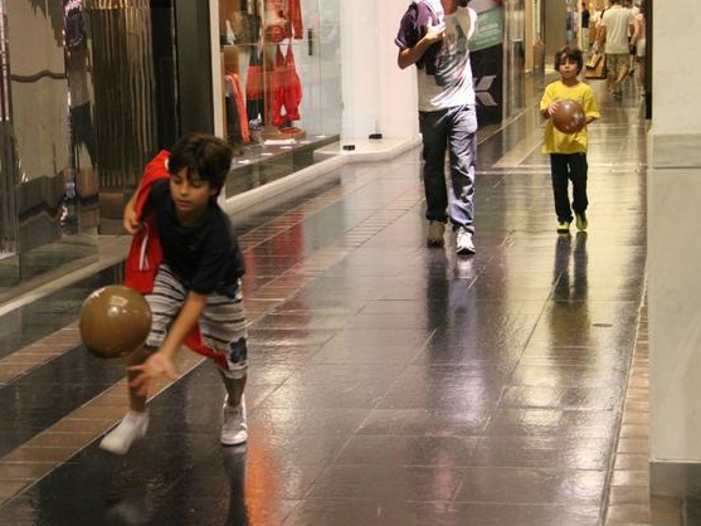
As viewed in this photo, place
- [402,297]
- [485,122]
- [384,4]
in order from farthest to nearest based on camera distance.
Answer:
[485,122]
[384,4]
[402,297]

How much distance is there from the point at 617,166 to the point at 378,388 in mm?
9892

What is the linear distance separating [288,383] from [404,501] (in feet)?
5.84

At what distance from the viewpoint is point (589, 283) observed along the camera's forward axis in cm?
896

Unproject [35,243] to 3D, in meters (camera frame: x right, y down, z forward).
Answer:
(-2.04, -0.13, 9.52)

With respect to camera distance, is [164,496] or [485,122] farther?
[485,122]

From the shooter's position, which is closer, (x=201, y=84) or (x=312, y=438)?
(x=312, y=438)

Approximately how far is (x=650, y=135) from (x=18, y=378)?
3430 millimetres

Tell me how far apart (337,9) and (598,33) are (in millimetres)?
13686

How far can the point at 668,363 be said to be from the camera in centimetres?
500

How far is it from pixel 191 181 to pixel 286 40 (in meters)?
11.0

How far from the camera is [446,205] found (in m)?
10.6

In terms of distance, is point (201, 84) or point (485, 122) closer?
point (201, 84)

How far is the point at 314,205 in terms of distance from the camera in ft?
43.9

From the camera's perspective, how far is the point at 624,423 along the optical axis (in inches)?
231

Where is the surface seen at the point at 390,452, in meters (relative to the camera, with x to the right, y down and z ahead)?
(0.15, 0.71, 5.57)

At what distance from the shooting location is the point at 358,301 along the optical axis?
340 inches

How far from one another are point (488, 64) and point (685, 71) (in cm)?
1831

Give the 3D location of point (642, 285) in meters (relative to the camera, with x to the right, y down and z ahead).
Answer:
(1.75, 0.13, 8.87)

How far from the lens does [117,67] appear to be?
12.0 metres

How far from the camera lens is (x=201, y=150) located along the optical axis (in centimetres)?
495

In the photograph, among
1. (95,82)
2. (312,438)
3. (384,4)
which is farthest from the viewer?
(384,4)

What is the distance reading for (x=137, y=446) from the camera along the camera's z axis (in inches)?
227
